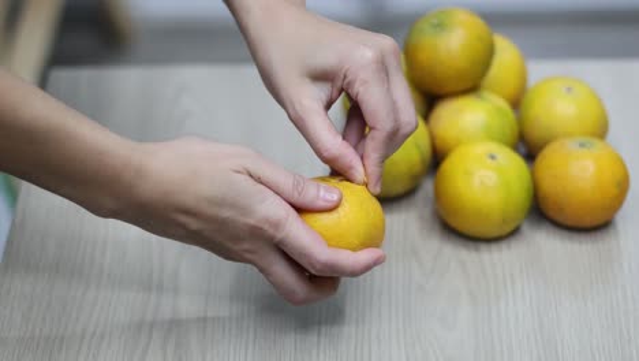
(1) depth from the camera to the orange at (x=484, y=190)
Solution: 0.897 m
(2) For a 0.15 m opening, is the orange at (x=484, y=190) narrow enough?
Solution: yep
